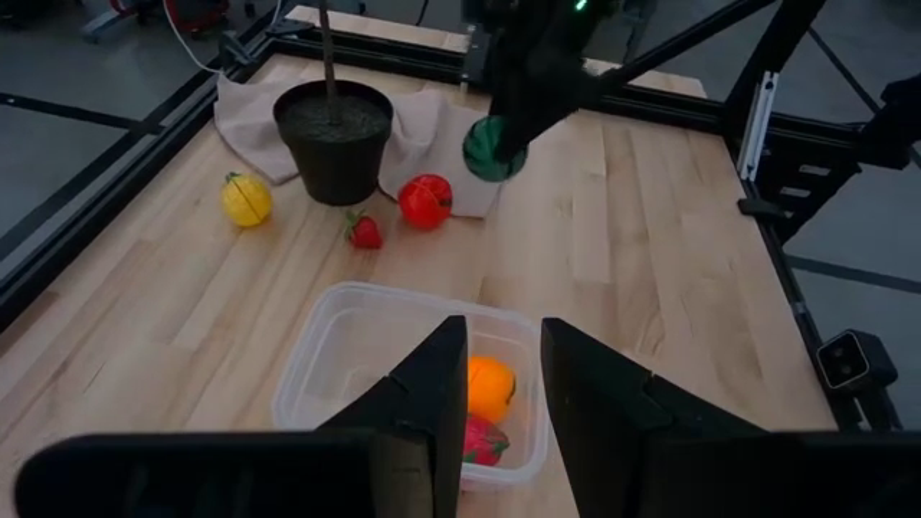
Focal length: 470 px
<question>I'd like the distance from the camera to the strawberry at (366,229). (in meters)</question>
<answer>Estimated at 0.477 m.</answer>
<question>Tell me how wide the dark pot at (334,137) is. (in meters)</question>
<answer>It measures about 0.108 m.</answer>
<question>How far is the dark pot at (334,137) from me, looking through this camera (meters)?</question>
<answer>It's roughly 0.468 m from the lens.</answer>
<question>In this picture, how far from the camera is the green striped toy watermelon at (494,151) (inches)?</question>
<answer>It's about 16.6 in away.</answer>
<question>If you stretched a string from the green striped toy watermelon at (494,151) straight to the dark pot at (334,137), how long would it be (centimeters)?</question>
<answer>16.6 cm</answer>
